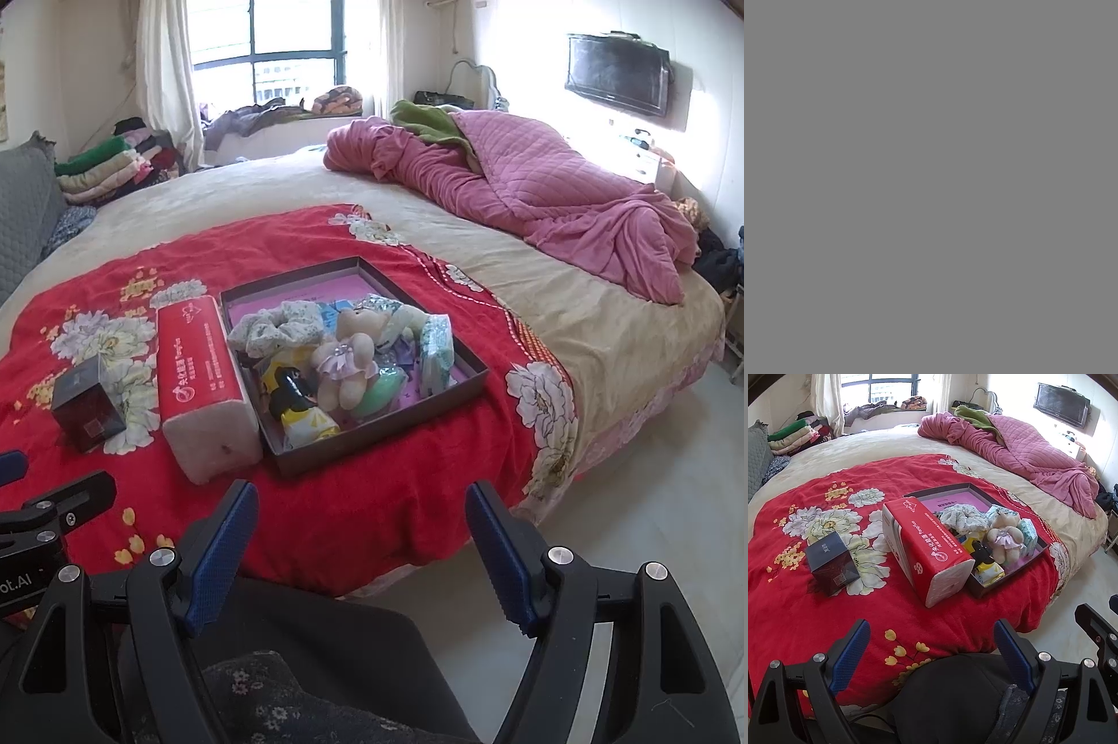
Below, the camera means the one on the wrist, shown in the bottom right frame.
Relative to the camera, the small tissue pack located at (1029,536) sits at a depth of 0.322 m.
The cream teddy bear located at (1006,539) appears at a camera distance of 0.280 m.
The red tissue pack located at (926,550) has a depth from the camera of 0.231 m.
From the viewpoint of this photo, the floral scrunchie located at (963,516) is 0.285 m away.
